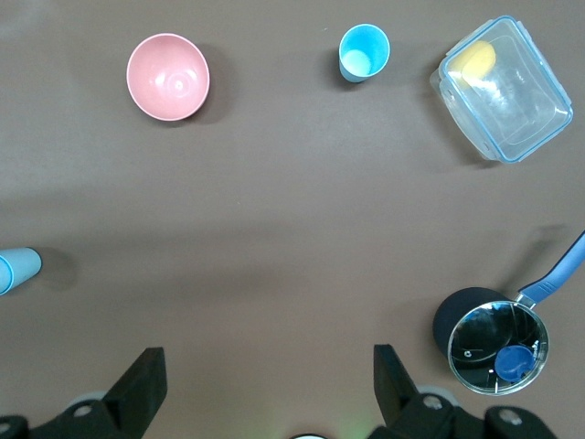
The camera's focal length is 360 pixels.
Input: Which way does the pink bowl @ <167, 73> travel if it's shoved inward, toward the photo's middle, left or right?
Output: right
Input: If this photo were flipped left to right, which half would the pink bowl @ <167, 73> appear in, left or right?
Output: right
